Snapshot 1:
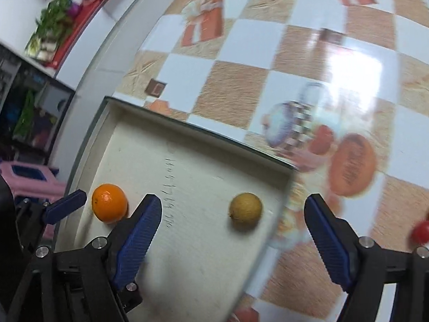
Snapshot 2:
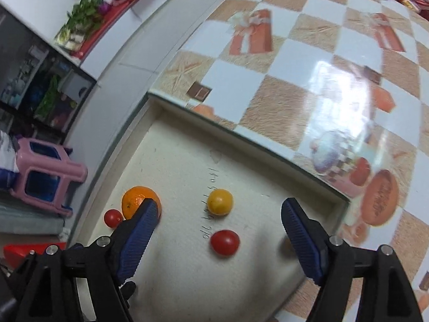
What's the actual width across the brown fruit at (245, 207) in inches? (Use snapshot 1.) 1 inch, roughly.
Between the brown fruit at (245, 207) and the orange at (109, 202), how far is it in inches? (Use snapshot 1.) About 5 inches apart.
